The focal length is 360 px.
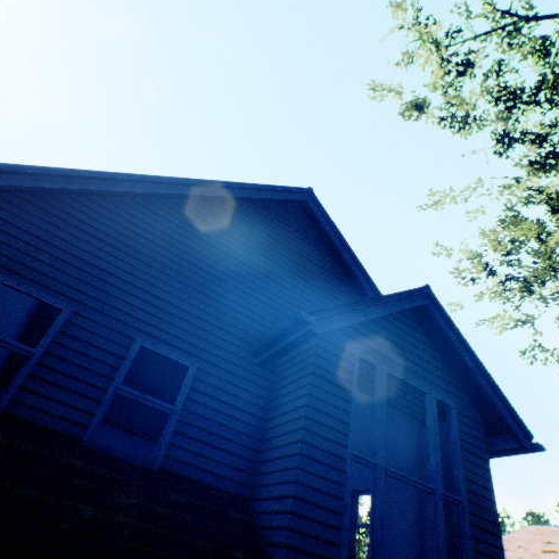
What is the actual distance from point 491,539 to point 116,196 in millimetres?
8556

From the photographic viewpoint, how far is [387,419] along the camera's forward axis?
9.93m

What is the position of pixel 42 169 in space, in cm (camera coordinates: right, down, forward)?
(-360, -168, 552)

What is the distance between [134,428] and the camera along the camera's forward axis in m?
13.8

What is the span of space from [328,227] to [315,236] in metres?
0.42

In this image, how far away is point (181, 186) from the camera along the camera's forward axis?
22.9 feet

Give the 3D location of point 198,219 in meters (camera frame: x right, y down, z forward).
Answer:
(-1.63, -1.23, 7.37)

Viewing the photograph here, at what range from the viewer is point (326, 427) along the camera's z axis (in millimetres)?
5249

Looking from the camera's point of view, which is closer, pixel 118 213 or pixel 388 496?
pixel 118 213

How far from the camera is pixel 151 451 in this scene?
1394cm

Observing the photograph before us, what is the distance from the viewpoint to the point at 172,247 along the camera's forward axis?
22.0ft

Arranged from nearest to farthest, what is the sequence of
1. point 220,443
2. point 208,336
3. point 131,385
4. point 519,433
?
point 220,443, point 208,336, point 519,433, point 131,385

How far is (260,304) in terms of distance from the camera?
7.17 m

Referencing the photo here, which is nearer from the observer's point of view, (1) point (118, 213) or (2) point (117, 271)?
(2) point (117, 271)

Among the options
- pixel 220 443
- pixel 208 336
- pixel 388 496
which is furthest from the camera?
pixel 388 496

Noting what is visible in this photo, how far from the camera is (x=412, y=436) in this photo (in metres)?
8.97

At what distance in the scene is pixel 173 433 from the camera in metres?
5.21

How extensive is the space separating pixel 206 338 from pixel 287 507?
9.22 feet

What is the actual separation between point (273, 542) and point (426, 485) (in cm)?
272

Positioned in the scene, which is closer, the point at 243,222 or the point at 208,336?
the point at 208,336

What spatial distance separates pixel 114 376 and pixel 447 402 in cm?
592

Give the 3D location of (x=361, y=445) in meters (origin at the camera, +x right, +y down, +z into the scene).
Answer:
(2.31, 4.67, 10.29)

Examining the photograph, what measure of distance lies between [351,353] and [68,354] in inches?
169
